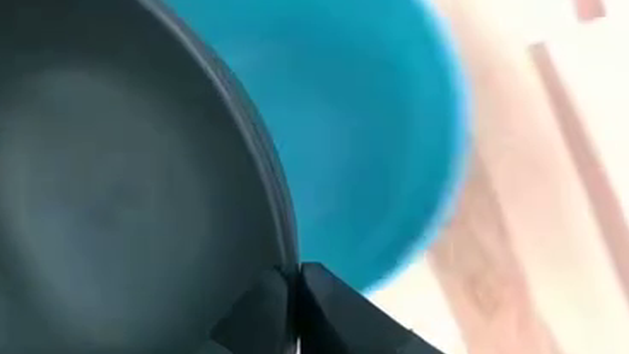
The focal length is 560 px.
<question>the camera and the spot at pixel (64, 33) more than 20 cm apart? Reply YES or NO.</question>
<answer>NO</answer>
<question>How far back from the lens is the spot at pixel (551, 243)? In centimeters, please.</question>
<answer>About 32.7 cm</answer>
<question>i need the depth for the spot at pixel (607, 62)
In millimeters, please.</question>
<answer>About 329 mm</answer>
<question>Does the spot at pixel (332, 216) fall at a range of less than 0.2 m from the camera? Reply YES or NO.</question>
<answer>NO</answer>
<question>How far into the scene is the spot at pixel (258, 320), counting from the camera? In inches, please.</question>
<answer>About 3.1 in</answer>
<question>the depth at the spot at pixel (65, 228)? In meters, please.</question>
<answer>About 0.163 m</answer>
